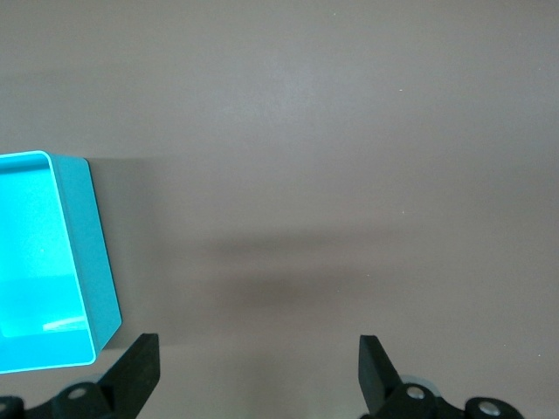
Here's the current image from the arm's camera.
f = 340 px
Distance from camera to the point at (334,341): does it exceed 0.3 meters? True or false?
true

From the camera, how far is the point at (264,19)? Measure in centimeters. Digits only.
51.4

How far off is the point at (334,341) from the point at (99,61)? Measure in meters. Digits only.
0.612

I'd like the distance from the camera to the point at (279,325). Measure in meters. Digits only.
0.602

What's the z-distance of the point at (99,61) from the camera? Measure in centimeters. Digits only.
53.0

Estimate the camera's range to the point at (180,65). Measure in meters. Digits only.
0.528

